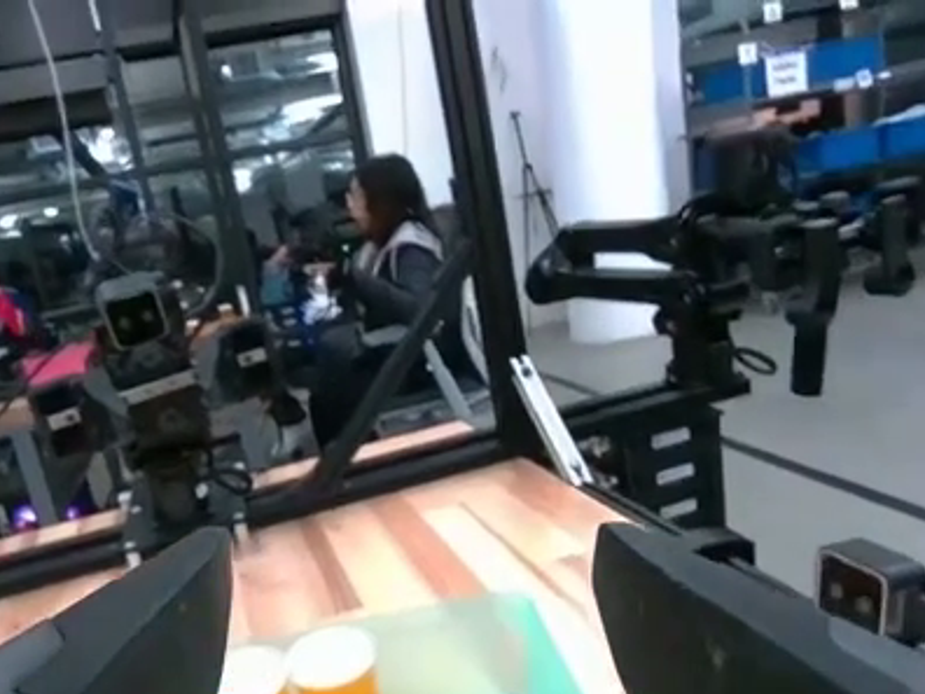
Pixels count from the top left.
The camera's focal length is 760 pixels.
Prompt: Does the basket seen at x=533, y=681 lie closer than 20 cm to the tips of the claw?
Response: no

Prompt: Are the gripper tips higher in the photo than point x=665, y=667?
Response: yes

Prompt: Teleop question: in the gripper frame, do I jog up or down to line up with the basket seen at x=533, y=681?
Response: down

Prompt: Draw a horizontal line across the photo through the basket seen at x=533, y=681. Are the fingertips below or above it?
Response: above

